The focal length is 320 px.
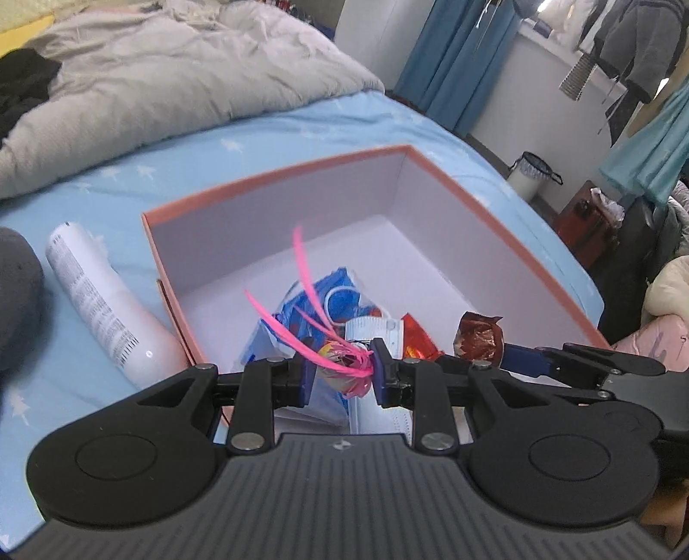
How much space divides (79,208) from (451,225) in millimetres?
465

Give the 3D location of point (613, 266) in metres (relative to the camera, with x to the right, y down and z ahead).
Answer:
(1.182, -0.015, 1.038)

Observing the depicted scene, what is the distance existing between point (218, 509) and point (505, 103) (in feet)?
7.464

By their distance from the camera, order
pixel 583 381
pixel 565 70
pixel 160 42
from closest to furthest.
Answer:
1. pixel 583 381
2. pixel 160 42
3. pixel 565 70

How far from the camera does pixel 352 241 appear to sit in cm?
39.6

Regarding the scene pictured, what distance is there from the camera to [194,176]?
38.7cm

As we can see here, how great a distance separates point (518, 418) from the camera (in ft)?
0.200

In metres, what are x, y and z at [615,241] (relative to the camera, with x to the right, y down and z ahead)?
(1.242, -0.128, 1.077)

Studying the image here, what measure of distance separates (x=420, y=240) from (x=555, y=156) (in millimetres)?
1853

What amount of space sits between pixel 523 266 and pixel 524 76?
194.5 cm

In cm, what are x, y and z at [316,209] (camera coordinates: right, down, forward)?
(-2.8, -6.5, 33.9)

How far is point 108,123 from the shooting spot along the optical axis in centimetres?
31.8

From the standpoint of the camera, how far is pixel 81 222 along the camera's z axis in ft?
0.972

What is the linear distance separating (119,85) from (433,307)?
1.733ft

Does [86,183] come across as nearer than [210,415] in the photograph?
No

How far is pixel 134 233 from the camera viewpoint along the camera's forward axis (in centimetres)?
31.3

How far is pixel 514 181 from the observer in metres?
1.704

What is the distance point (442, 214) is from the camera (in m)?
0.360

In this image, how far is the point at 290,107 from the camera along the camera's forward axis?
535mm

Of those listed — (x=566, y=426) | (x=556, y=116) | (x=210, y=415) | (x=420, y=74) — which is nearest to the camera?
(x=566, y=426)

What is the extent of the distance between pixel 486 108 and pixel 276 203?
210.8 centimetres

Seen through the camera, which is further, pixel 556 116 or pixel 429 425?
pixel 556 116

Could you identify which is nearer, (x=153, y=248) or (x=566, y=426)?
(x=566, y=426)
